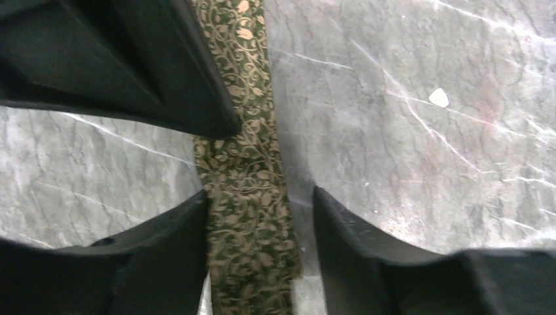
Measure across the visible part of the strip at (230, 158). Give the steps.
Actual span ≈ 4.3 cm
Opposite edges: (196, 162), (279, 153)
Apparent span = √((279 - 196)² + (162 - 153)²) = 83 px
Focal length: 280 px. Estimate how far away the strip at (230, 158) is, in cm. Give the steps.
Distance = focal length · actual span / apparent span = 280 · 4.3 / 83 = 14.5 cm
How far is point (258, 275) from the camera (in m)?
0.130
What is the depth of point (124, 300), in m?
0.061
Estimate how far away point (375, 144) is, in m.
0.152
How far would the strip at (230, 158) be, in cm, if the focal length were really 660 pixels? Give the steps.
Distance = focal length · actual span / apparent span = 660 · 4.3 / 83 = 34.2 cm
